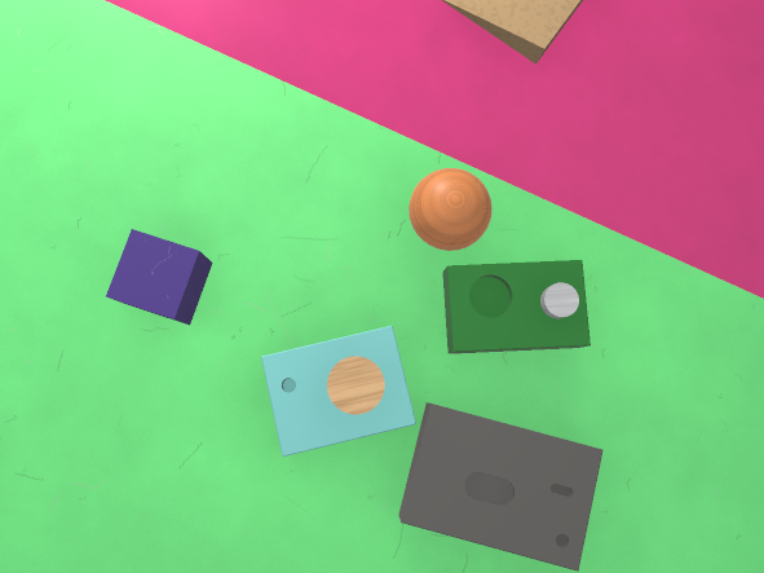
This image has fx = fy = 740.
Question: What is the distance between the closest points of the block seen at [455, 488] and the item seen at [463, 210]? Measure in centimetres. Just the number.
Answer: 7.3

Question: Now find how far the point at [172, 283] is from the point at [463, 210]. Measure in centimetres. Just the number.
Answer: 13.7

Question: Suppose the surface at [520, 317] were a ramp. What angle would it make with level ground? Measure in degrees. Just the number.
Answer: 0

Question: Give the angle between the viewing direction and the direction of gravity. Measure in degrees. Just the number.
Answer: 8

